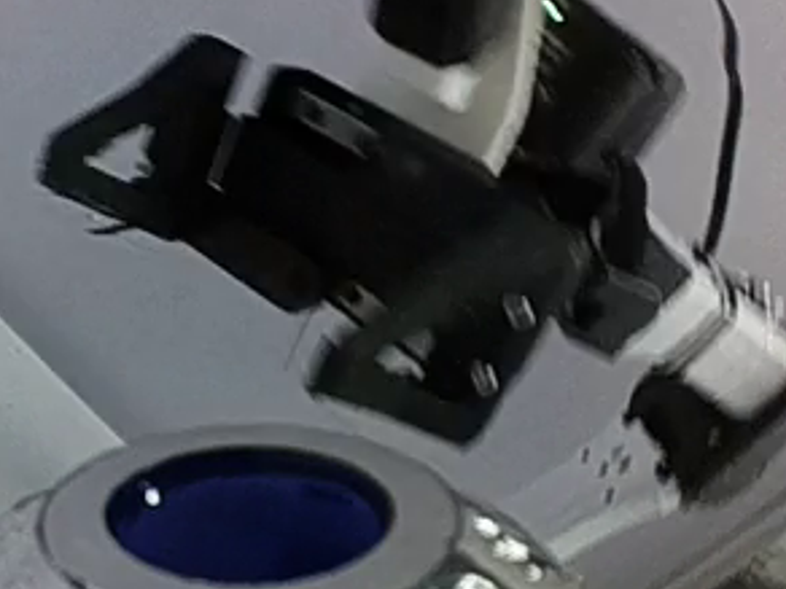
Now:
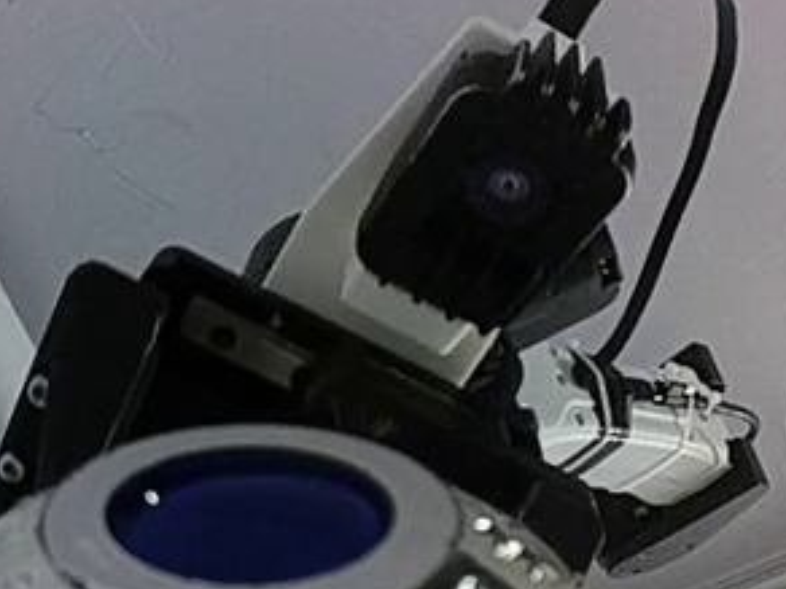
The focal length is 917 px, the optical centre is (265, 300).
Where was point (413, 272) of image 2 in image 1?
moved
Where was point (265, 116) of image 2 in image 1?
hidden
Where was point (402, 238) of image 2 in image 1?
moved
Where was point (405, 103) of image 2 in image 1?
moved
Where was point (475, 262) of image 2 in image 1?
moved
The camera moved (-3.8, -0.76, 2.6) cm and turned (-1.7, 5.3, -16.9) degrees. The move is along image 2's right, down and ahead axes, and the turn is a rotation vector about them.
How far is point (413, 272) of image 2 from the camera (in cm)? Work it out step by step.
Match in image 1: it moved, so can't triangulate
Depth ≈ 18.4 cm
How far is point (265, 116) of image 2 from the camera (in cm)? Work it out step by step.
Match in image 1: hidden, so can't triangulate
Depth ≈ 68.4 cm
